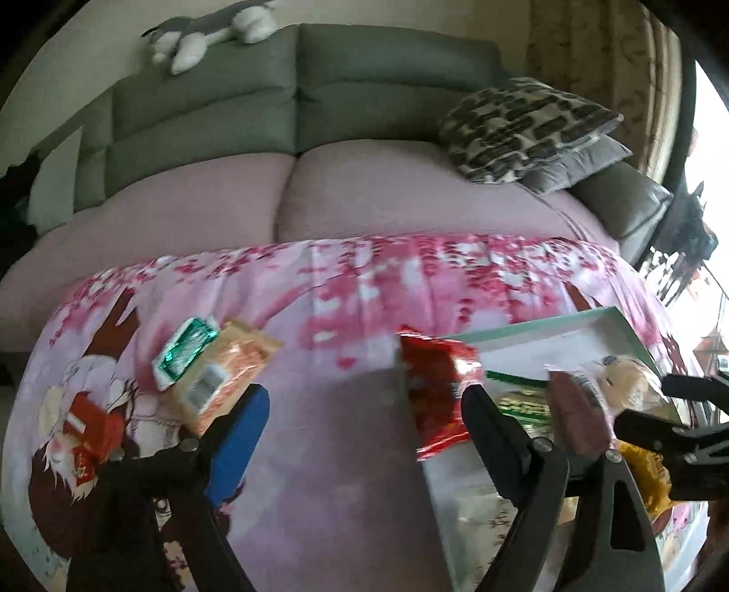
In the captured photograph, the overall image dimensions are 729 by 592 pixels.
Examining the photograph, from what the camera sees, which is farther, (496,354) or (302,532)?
(496,354)

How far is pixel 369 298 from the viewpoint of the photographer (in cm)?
27.5

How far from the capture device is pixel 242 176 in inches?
22.05

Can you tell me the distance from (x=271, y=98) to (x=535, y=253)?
2.844ft

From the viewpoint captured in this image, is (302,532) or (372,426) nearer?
(302,532)

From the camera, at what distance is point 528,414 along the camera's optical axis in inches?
6.69

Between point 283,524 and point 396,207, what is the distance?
42.1 centimetres

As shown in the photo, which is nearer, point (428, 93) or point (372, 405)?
point (372, 405)

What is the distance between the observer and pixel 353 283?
0.291 meters

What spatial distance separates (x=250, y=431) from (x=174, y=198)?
637mm

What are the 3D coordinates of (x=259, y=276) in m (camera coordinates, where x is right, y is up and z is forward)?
(-0.113, 0.040, 0.291)

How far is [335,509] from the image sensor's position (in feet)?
0.490

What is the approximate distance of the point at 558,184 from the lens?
47.4cm

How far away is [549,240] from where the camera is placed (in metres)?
0.385

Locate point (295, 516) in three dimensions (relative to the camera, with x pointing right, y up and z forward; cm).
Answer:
(-4.4, -13.3, 14.5)

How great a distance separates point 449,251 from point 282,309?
0.215 m

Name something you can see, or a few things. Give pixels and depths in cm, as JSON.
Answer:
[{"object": "tray", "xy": [588, 321], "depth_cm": 24.5}]

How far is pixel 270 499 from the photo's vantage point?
5.95 inches
